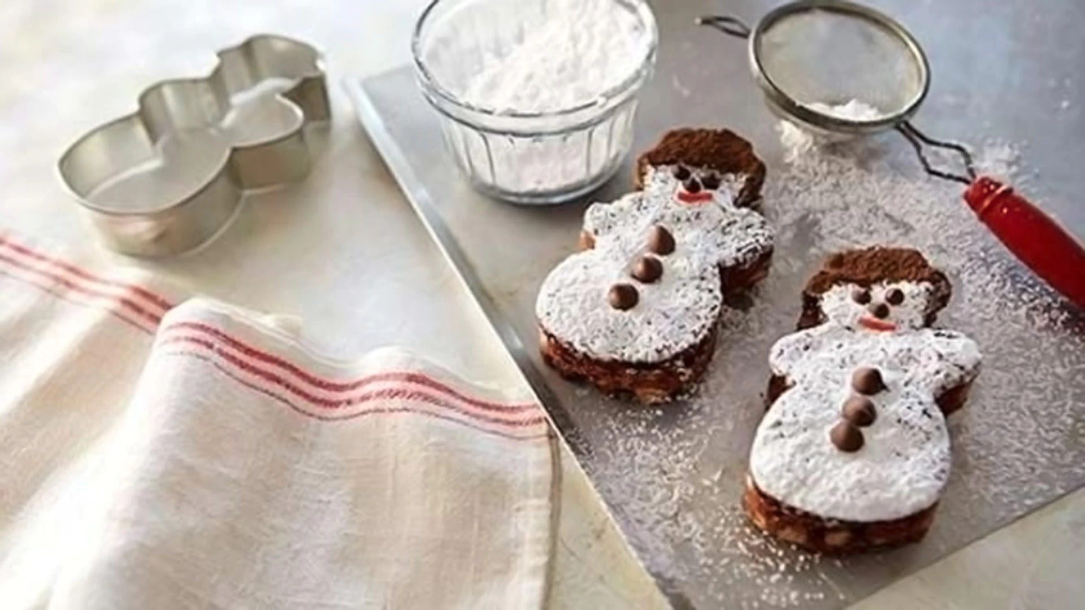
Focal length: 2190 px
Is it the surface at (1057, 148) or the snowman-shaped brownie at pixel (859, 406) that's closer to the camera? The snowman-shaped brownie at pixel (859, 406)
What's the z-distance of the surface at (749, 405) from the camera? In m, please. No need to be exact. 0.68 m
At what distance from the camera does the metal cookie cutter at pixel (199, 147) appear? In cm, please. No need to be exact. 79 cm
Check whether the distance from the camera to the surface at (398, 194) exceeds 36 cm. Yes
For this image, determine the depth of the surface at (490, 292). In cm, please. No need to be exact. 73 cm
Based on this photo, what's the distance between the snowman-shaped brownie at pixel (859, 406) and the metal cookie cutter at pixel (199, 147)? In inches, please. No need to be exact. 11 in
